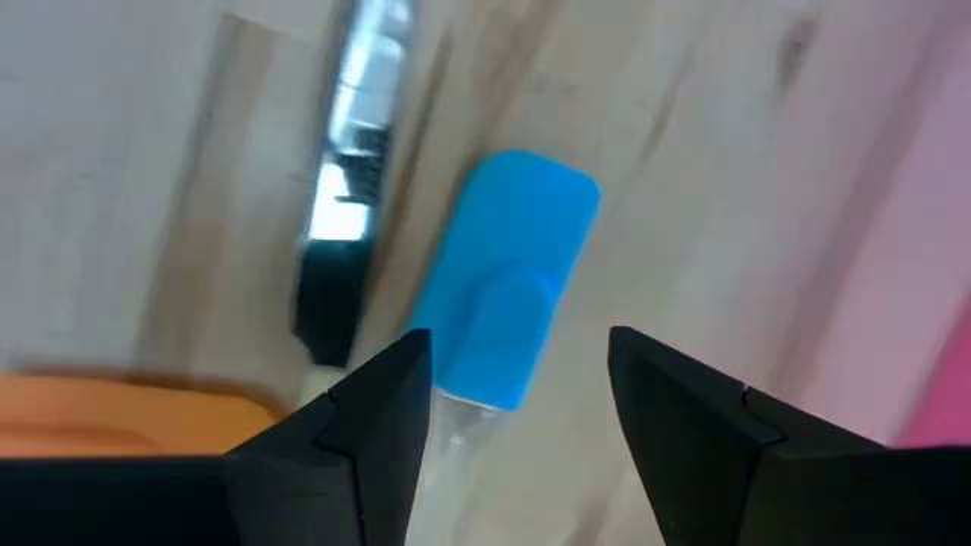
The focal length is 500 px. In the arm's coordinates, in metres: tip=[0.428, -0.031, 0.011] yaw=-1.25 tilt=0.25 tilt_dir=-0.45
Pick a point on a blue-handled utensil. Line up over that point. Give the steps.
Blue-handled utensil: pixel (509, 281)
Going straight down, the gripper lands at: (518, 337)
Offset right in the image ≈ -0.003 m
Offset up in the image ≈ 0.014 m
Image right, in the arm's axes = (cos(yaw), sin(yaw)) = (cos(-1.25), sin(-1.25)) = (0.315, -0.949)
Image up, in the arm's axes = (-sin(yaw), cos(yaw)) = (0.949, 0.315)
Move = offset right · image right + offset up · image up = -0.003 · (0.315, -0.949) + 0.014 · (0.949, 0.315) = (0.012, 0.007) m
Target = tip + move = (0.428, -0.031) + (0.012, 0.007) = (0.440, -0.024) m
Distance to move = √(0.012² + 0.007²) = 0.014 m
Already lined up (within 0.02 m)? 0.014 < 0.02, so yes
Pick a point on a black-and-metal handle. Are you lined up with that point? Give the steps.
Black-and-metal handle: pixel (337, 260)
Going straight down, the gripper lands at: (518, 337)
Offset right in the image ≈ -0.042 m
Offset up in the image ≈ 0.019 m
Image right, in the arm's axes = (cos(yaw), sin(yaw)) = (cos(-1.25), sin(-1.25)) = (0.315, -0.949)
Image up, in the arm's axes = (-sin(yaw), cos(yaw)) = (0.949, 0.315)
Move = offset right · image right + offset up · image up = -0.042 · (0.315, -0.949) + 0.019 · (0.949, 0.315) = (0.005, 0.046) m
Target = tip + move = (0.428, -0.031) + (0.005, 0.046) = (0.433, 0.015) m
Distance to move = √(0.005² + 0.046²) = 0.046 m
Lined up (within 0.02 m)? 0.046 ≥ 0.02, so no
